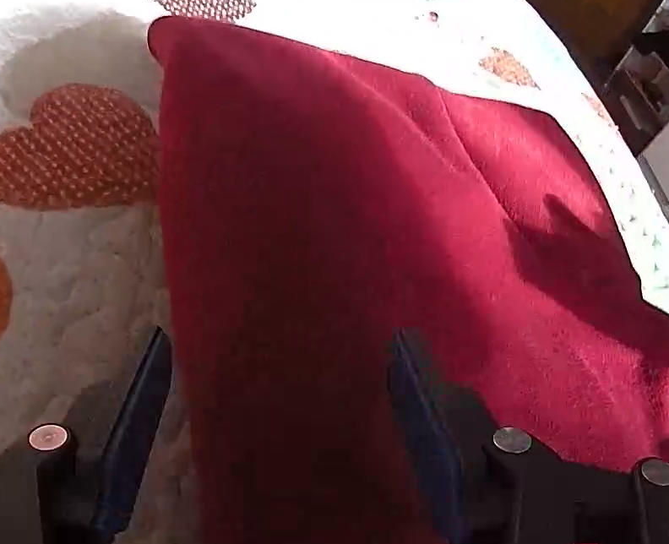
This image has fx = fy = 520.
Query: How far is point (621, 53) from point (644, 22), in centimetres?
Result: Close to 20.6 centimetres.
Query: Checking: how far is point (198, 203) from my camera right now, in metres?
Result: Somewhere near 0.154 metres.
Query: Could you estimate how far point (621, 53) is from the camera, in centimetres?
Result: Roughly 210.2 centimetres.
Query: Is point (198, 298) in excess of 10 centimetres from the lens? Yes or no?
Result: Yes
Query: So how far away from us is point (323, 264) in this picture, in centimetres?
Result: Estimated at 14.9 centimetres.
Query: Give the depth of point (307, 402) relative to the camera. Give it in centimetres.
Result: The depth is 13.2 centimetres.
